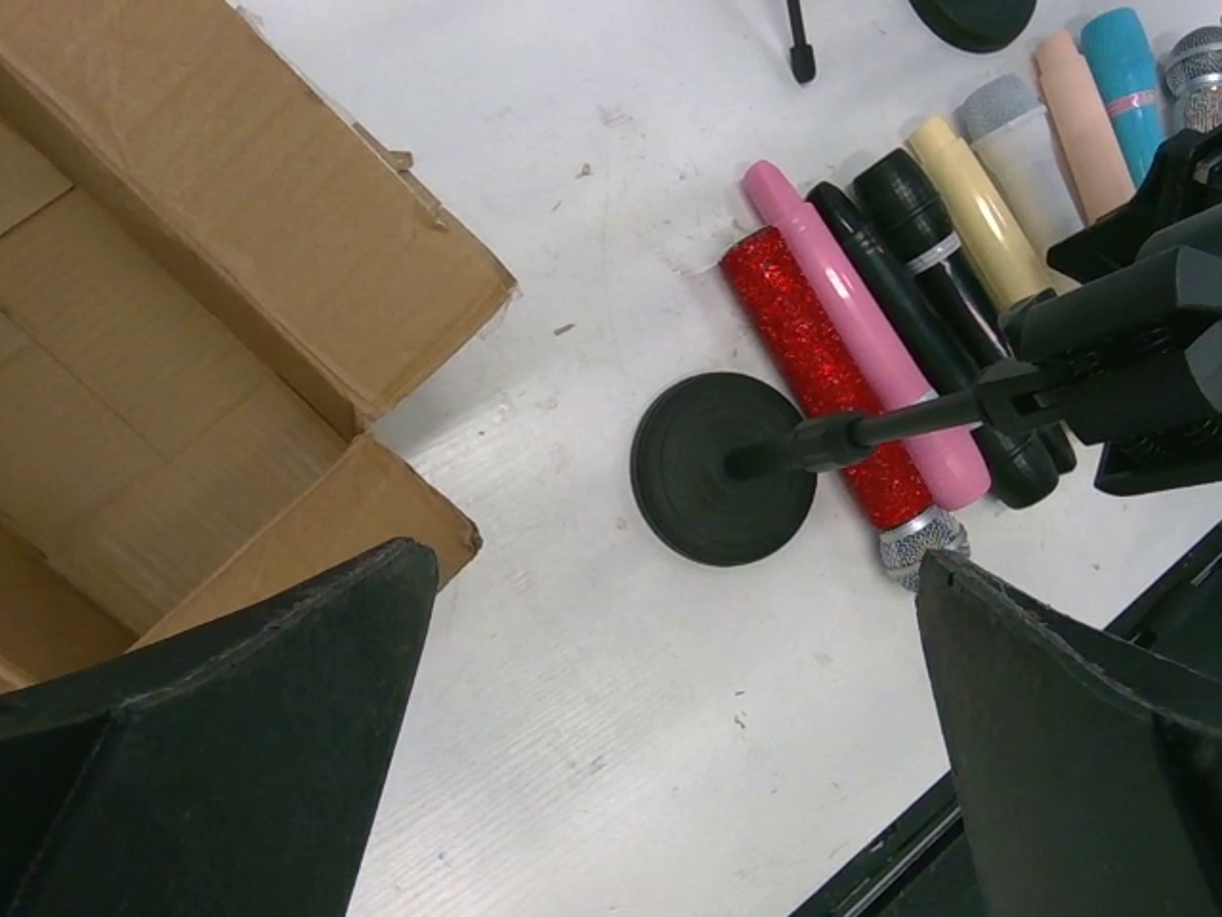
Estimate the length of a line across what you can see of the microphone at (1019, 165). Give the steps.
Actual span ≈ 3.8 cm
Endpoints: (994, 178), (1050, 150)
Apparent span = √((1050 − 994)² + (178 − 150)²) = 63 px
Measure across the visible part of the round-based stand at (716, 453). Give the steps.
Actual span ≈ 10.8 cm
Endpoints: (698, 376), (744, 564)
Apparent span = √((744 − 698)² + (564 − 376)²) = 194 px
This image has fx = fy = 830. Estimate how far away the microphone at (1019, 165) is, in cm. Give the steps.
Distance = focal length × actual span / apparent span = 830 × 3.8 / 63 = 50.1 cm
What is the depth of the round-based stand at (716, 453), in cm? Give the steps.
Distance = focal length × actual span / apparent span = 830 × 10.8 / 194 = 46.2 cm
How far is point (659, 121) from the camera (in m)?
0.484
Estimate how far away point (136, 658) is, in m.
0.090
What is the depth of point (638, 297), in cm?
46.9
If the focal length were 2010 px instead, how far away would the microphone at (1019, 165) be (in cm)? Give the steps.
Distance = focal length × actual span / apparent span = 2010 × 3.8 / 63 = 121.2 cm
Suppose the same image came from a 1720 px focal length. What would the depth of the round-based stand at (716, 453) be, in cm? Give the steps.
Distance = focal length × actual span / apparent span = 1720 × 10.8 / 194 = 95.8 cm
